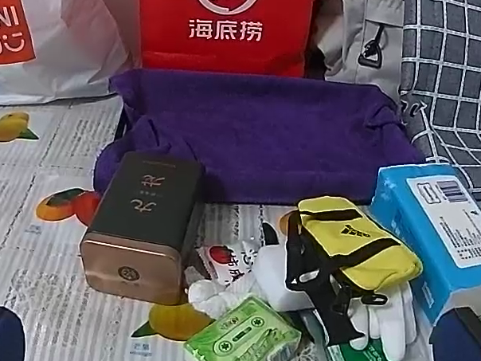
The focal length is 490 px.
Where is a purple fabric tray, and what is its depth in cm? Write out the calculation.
Location: (267, 140)
Edge pixels: (120, 132), (415, 150)
Size in pixels = √((415 - 120)² + (150 - 132)²) = 296 px
Physical size ≈ 34.7 cm
Distance = focal length × physical size / size in pixels = 490 × 34.7 / 296 = 57.4 cm
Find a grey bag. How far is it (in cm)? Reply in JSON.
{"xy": [355, 36], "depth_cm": 65.1}
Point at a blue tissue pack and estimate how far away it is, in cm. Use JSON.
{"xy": [426, 206], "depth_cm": 42.8}
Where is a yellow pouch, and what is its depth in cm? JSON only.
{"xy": [368, 256], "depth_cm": 35.0}
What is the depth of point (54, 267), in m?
0.418
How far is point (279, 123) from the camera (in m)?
0.618
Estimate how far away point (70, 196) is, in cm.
49.0
